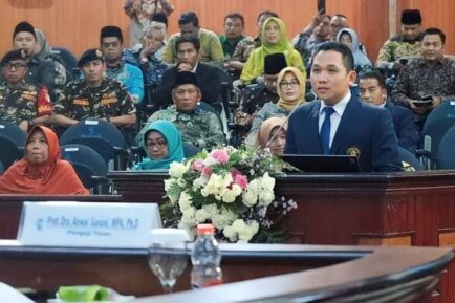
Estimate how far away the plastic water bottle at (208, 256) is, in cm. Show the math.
Opposite edges: (206, 223), (206, 287)
True span ~ 14.9 cm
Apparent span = 287 - 223 = 64 px
Focal length ~ 2140 px
Depth = focal length * true span / apparent span = 2140 * 14.9 / 64 = 498.2 cm
